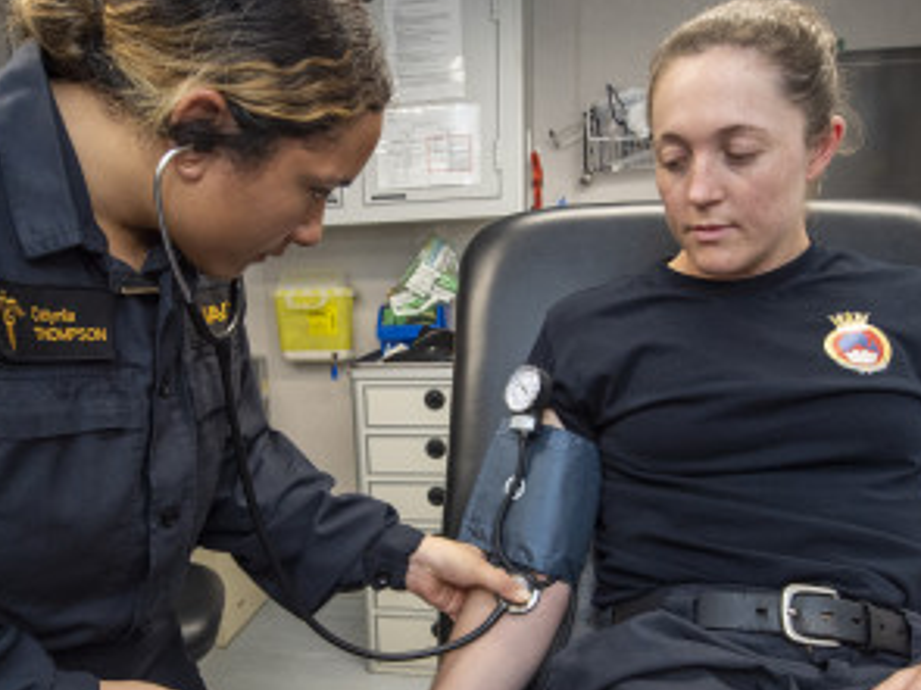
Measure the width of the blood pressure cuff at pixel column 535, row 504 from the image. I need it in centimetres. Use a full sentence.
Measured across, the blood pressure cuff at pixel column 535, row 504 comes to 13.5cm.
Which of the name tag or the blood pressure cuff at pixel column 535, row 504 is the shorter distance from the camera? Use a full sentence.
Between the name tag and the blood pressure cuff at pixel column 535, row 504, the one closer to the camera is the name tag.
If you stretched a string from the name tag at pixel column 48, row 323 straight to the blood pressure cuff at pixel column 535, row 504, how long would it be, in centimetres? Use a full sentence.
The real-world distance between the name tag at pixel column 48, row 323 and the blood pressure cuff at pixel column 535, row 504 is approximately 45.4cm.
